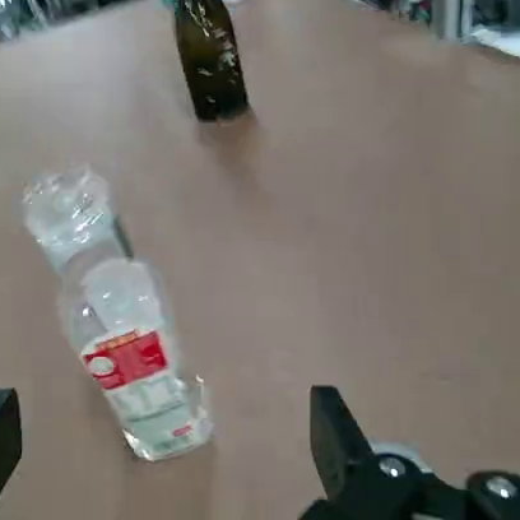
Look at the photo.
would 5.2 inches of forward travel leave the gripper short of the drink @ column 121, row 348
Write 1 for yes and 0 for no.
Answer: 0
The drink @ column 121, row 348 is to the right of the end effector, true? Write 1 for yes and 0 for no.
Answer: 0
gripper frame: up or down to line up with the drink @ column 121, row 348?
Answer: down
